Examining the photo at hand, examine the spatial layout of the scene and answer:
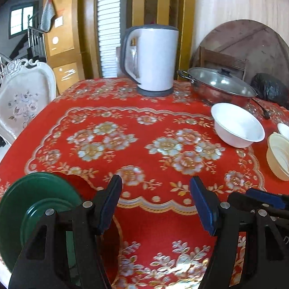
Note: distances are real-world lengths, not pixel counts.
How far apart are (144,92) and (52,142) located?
33.0 cm

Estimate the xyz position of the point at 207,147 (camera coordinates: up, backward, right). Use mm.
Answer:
(-6, -278, 137)

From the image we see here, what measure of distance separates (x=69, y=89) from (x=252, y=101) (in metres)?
0.873

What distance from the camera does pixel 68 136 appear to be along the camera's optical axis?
31.6cm

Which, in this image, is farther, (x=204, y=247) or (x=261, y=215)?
(x=204, y=247)

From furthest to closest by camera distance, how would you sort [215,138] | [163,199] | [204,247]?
[215,138]
[163,199]
[204,247]

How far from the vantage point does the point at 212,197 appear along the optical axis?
7.9 centimetres

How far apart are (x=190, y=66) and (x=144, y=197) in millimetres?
1022

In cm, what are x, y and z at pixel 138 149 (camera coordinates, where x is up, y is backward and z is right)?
(-1.0, -28.0, -1.1)

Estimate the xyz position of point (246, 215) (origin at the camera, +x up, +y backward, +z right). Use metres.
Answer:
(-0.045, -0.059, 0.062)

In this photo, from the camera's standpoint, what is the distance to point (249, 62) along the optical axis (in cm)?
66.1

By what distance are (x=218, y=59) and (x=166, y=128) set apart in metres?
0.800

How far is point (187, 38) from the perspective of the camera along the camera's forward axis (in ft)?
2.297

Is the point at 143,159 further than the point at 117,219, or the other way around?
the point at 143,159

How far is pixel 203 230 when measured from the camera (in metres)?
0.162

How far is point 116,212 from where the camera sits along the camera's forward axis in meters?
0.191

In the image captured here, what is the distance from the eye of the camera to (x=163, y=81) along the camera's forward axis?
41.9 cm

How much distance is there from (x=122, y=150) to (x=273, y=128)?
519mm

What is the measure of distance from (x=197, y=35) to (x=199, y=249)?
1189 millimetres

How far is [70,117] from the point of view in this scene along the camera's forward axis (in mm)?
375

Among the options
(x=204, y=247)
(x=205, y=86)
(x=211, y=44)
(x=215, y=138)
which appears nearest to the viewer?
(x=204, y=247)

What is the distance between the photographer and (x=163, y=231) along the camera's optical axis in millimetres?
168

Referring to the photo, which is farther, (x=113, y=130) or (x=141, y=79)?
(x=141, y=79)
